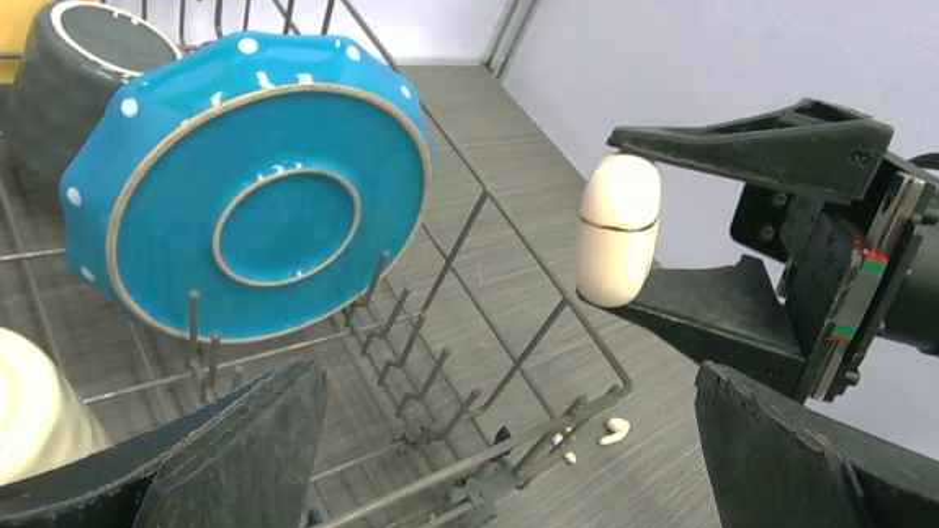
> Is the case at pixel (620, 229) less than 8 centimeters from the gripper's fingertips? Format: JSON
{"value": true}
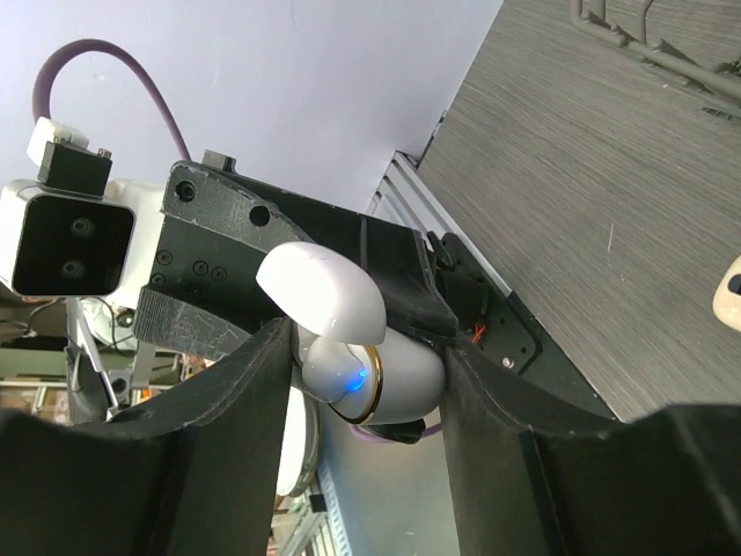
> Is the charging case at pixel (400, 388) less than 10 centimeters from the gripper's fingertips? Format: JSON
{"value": true}
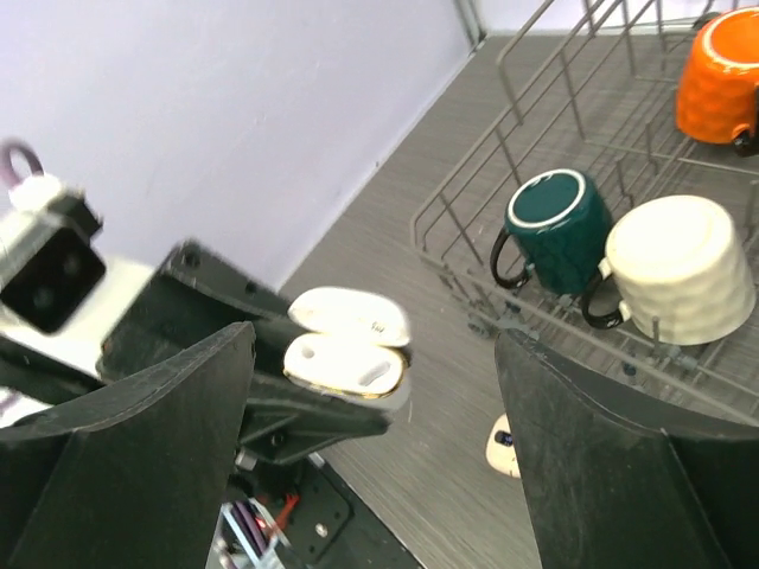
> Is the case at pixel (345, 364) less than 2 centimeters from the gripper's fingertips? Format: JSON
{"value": false}
